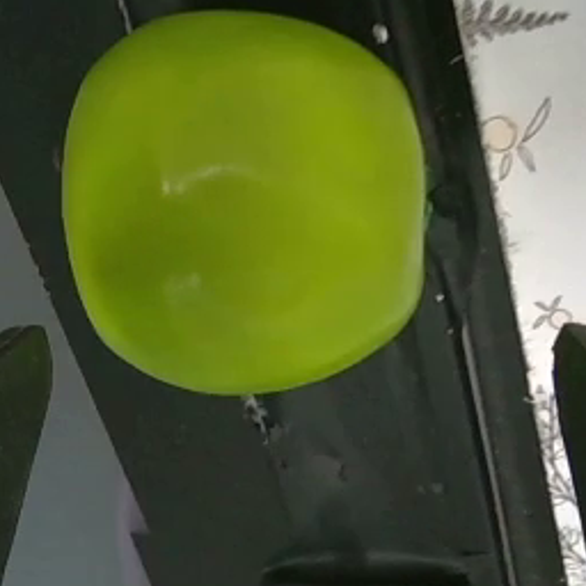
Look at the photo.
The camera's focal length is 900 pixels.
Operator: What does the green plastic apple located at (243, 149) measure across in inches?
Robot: About 2.7 in, judging by the image.
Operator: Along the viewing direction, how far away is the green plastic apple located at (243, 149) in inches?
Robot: 6.3 in from the camera.
